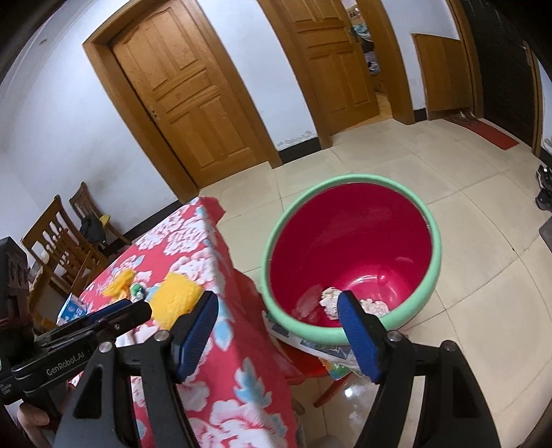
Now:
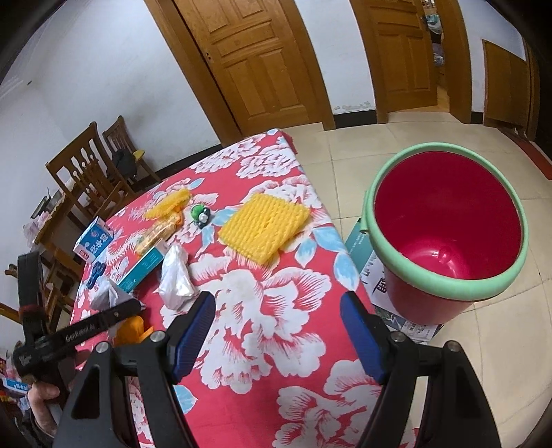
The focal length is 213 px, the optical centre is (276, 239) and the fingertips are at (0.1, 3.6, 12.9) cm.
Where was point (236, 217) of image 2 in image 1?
[156, 296]
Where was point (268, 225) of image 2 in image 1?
[173, 301]
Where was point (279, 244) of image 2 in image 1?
[179, 316]
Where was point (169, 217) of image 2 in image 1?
[119, 295]
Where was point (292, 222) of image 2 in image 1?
[186, 298]
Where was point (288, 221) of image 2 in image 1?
[184, 297]
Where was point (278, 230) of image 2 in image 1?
[178, 305]
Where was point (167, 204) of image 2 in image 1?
[117, 284]
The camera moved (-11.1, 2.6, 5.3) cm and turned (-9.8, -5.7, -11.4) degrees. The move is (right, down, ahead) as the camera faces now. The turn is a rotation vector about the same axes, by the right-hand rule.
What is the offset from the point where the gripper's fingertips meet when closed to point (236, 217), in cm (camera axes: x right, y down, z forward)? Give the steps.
In image 1: (156, 296)
Lens distortion: too large to triangulate
Depth by eye ≈ 23.8 cm
Right of the camera = (x - centre x) · depth / focal length = (236 - 276) · 23.8 / 213 = -4.5 cm
Down from the camera = (y - centre y) · depth / focal length = (217 - 239) · 23.8 / 213 = -2.5 cm
From the fingertips = (right, down, depth) - fingertips = (-4.5, -2.5, 23.8) - (0.1, 3.6, 12.9) = (-4.6, -6.1, 10.9) cm
Is that point where the fingertips would close? no
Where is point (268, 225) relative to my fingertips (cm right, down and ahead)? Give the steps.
In image 1: (173, 301)
Lens distortion: too large to triangulate
Depth by eye ≈ 21.7 cm
Right of the camera = (x - centre x) · depth / focal length = (268 - 276) · 21.7 / 213 = -0.8 cm
Down from the camera = (y - centre y) · depth / focal length = (225 - 239) · 21.7 / 213 = -1.4 cm
From the fingertips = (right, down, depth) - fingertips = (-0.8, -1.4, 21.7) - (0.1, 3.6, 12.9) = (-0.9, -5.0, 8.8) cm
Is that point where the fingertips would close? no
